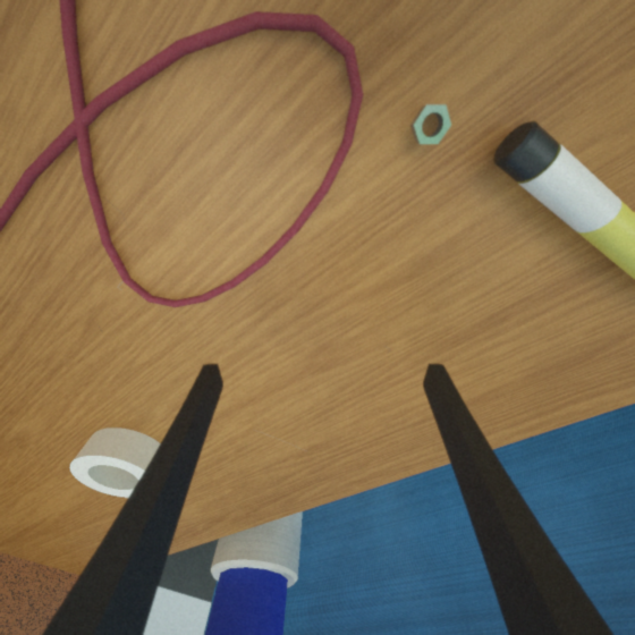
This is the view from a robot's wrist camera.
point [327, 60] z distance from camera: 82 millimeters
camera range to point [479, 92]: 85 millimeters
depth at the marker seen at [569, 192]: 87 millimeters
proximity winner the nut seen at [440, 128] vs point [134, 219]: The nut seen at [440, 128]
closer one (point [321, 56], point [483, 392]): Point [321, 56]
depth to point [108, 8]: 78 millimeters
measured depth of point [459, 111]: 88 millimeters
